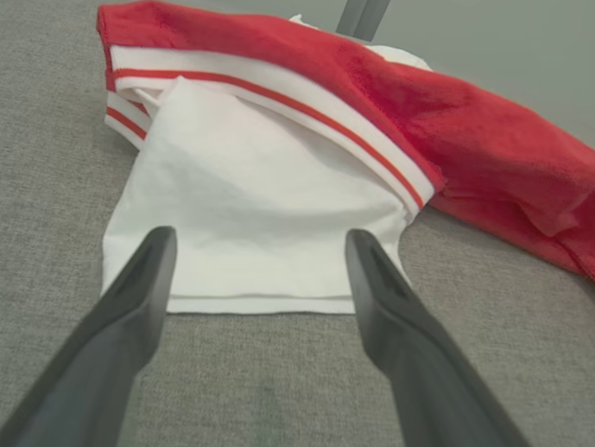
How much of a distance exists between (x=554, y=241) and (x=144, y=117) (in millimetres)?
211

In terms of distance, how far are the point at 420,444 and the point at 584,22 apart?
910 millimetres

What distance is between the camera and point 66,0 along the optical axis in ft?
0.89

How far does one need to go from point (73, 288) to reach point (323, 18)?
0.67 metres

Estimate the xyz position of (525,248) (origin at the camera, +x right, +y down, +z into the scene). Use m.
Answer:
(0.118, 0.013, 0.233)

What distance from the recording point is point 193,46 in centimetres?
17.1

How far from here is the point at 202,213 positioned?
16.2cm

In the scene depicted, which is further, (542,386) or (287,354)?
(542,386)

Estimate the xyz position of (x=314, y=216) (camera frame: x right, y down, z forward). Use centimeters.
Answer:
(0.7, -0.3, 17.7)

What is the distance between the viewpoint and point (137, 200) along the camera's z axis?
0.511 feet

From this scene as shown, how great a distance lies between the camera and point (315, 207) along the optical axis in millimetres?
177

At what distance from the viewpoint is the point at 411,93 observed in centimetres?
18.9

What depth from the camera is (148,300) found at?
0.08 meters

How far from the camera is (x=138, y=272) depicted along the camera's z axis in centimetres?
8.5

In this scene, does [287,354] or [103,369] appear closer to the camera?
[103,369]

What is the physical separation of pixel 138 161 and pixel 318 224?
7.7 centimetres

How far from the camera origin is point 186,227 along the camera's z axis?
16.2cm

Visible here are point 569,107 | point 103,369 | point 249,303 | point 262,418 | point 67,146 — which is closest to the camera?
point 103,369

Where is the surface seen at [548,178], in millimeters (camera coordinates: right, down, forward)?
(109, -20, 195)

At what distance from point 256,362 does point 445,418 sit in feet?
0.30

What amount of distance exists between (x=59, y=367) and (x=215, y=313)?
9.1 cm

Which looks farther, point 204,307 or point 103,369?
point 204,307

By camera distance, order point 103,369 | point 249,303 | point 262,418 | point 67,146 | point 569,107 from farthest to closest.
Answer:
point 569,107 → point 67,146 → point 249,303 → point 262,418 → point 103,369
